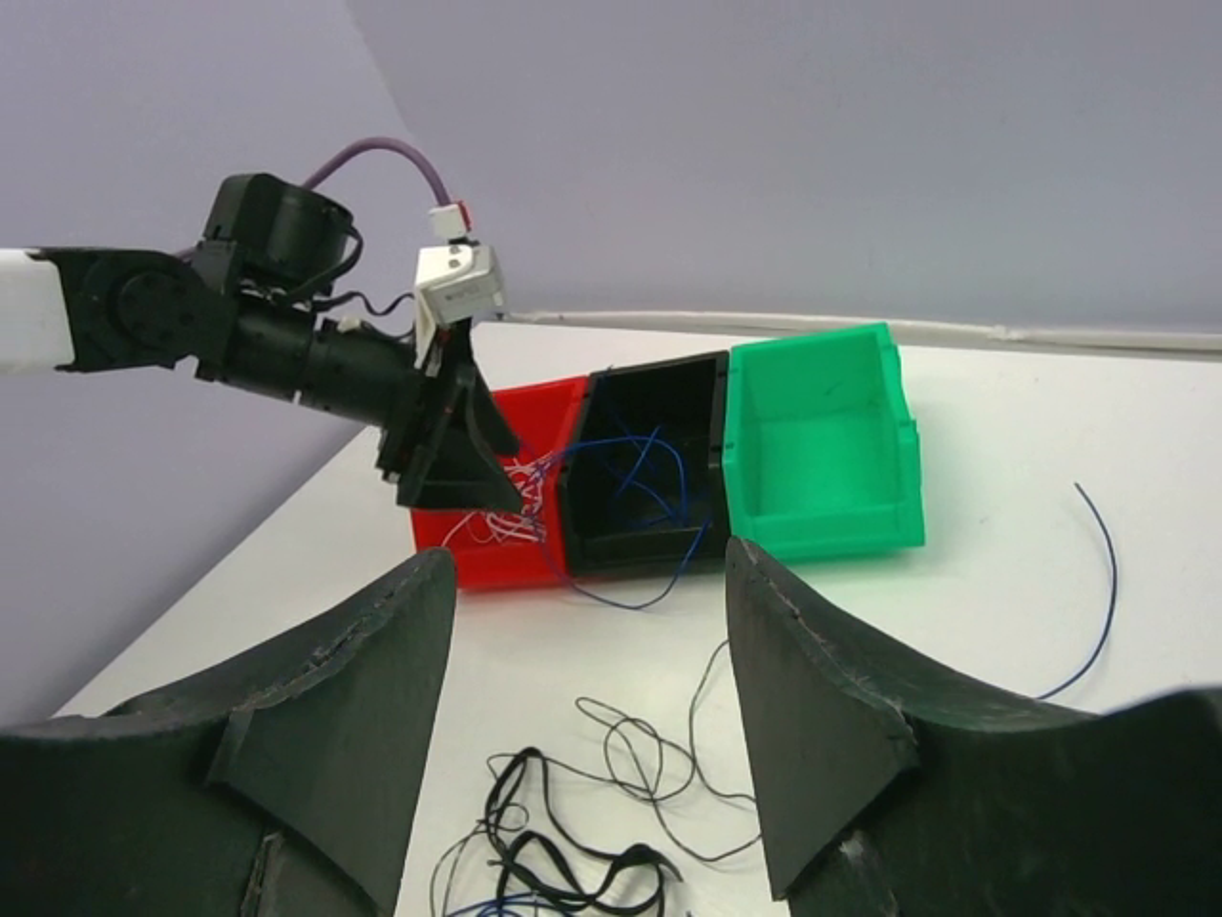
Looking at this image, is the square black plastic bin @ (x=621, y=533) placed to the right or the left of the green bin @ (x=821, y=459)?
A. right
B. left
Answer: B
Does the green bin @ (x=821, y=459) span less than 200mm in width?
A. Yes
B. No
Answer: A
